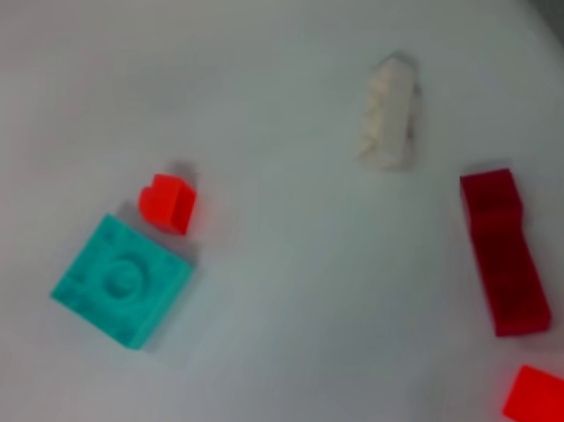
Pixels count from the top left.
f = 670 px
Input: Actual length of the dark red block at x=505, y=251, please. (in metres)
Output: 0.051
